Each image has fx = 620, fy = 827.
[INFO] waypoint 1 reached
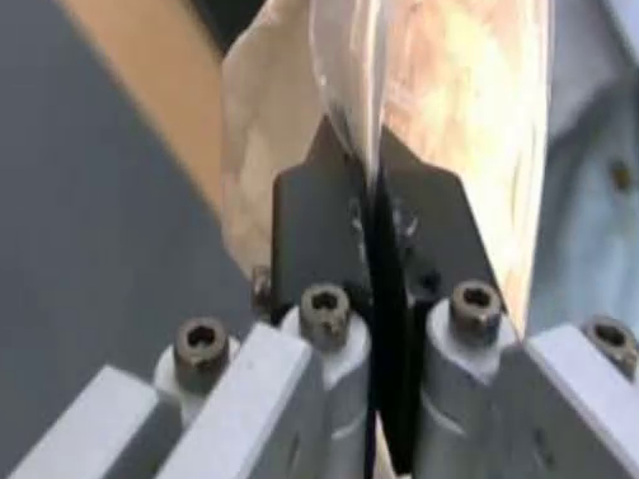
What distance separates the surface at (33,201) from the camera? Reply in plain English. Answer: Around 34.6 centimetres.
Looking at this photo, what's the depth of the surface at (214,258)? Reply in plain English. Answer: Close to 44.5 centimetres.
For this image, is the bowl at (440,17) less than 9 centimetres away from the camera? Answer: No
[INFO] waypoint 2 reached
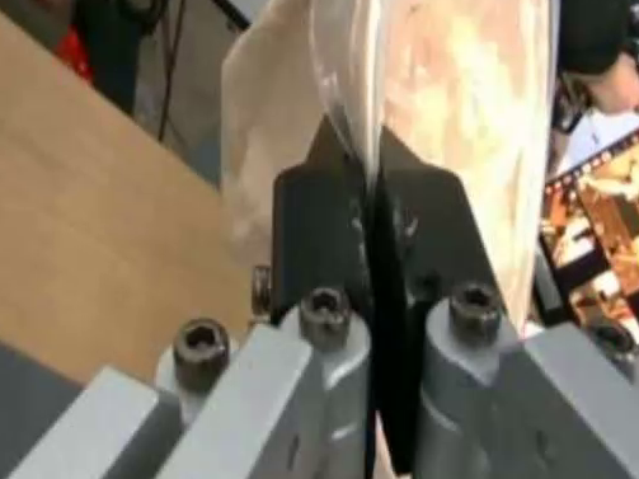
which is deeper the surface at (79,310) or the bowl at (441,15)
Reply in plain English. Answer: The more distant is the surface at (79,310).
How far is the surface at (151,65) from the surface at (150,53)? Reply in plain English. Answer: Around 4.0 centimetres, point to point.
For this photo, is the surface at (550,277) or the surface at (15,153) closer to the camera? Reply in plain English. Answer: Going with the surface at (15,153).
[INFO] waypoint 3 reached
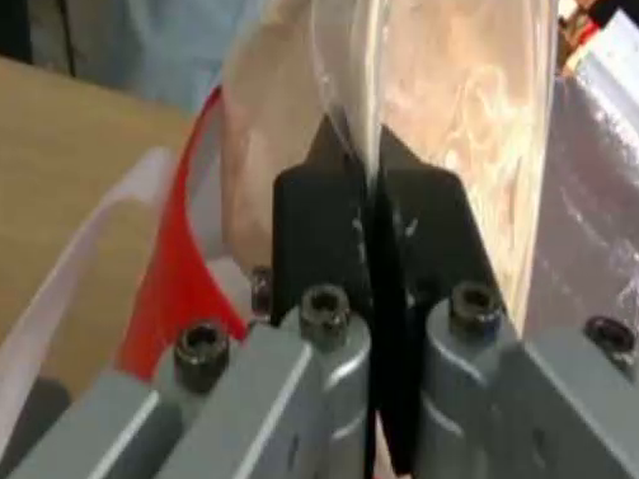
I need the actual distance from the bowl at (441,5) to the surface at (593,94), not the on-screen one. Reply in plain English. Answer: Just about 24.2 centimetres.
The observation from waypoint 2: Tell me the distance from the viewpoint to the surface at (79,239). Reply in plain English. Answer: 54.5 centimetres from the camera.
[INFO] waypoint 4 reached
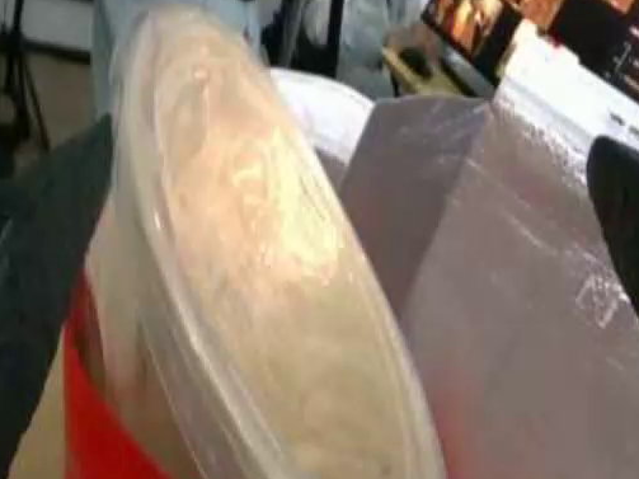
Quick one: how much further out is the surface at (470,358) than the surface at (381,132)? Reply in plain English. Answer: Roughly 7.3 centimetres.
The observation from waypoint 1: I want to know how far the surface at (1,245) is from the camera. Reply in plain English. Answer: It's about 32.5 centimetres away.
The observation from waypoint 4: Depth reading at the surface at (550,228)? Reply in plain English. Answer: Its depth is about 39.2 centimetres.
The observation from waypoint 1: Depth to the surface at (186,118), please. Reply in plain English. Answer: The surface at (186,118) sits about 46.0 centimetres away.
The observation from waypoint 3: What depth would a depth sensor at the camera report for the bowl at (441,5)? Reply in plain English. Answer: Close to 17.5 centimetres.
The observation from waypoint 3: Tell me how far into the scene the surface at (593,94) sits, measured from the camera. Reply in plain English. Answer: 37.7 centimetres or so.
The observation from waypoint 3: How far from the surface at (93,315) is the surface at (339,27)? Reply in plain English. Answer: Looks like 38.5 centimetres.
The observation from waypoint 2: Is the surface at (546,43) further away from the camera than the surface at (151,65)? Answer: No
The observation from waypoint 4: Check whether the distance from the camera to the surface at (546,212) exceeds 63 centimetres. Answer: No
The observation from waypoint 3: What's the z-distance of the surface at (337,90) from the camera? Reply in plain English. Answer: Estimated at 13.3 centimetres.
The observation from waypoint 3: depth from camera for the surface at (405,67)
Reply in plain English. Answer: Its depth is about 17.5 centimetres.
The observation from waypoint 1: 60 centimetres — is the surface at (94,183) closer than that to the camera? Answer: Yes
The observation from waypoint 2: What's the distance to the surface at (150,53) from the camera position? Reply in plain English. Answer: Approximately 219.9 centimetres.
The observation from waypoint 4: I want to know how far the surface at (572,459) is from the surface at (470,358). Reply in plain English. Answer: Estimated: 7.6 centimetres.
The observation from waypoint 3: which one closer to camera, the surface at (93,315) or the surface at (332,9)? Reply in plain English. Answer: The surface at (332,9) is nearer the lens.
